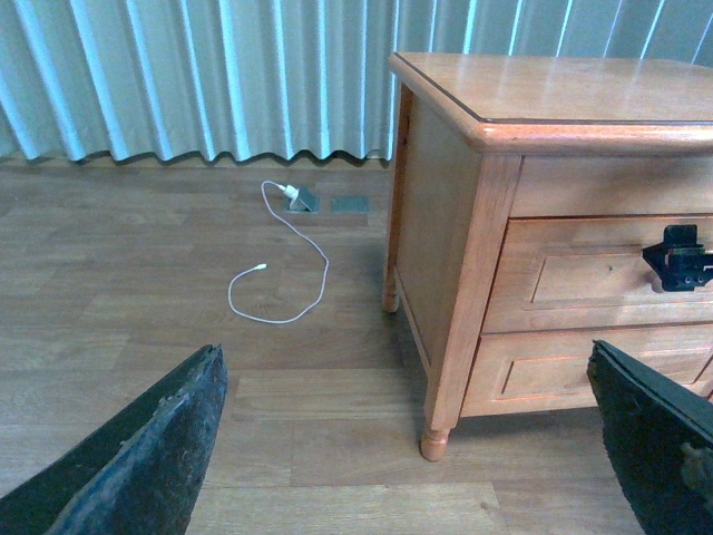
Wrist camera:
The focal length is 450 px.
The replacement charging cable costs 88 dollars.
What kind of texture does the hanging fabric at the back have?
It falls in regular vertical folds, like pleats.
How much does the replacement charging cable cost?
88 dollars
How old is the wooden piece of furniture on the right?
Can't tell from the photo.
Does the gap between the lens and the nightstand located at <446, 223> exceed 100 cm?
No.
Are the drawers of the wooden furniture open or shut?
They look shut.
